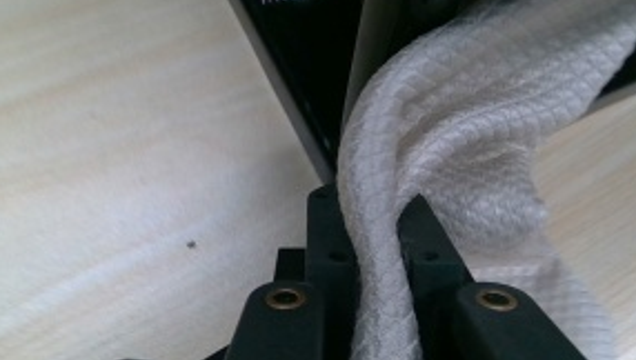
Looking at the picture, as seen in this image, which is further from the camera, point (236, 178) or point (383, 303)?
point (236, 178)

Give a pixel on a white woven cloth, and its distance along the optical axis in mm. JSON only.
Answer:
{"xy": [454, 143], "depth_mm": 99}

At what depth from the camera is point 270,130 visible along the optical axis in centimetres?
14.5

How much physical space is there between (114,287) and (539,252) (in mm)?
106

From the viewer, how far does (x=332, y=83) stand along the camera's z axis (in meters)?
0.150

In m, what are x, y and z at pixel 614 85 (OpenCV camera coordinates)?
(0.095, -0.030, 0.154)

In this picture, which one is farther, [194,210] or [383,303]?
[194,210]

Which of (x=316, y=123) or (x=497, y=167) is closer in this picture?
(x=497, y=167)

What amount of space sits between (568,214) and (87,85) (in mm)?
148

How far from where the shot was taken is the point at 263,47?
0.156 m

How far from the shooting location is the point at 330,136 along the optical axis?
0.464ft

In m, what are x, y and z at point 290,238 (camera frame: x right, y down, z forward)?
(-0.008, 0.016, 0.131)

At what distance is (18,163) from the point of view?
136mm

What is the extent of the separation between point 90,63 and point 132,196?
4.9cm

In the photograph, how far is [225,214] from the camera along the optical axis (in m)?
0.132

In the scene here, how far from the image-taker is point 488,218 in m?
0.106

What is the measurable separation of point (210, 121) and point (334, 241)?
74mm

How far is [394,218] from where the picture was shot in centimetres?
8.8
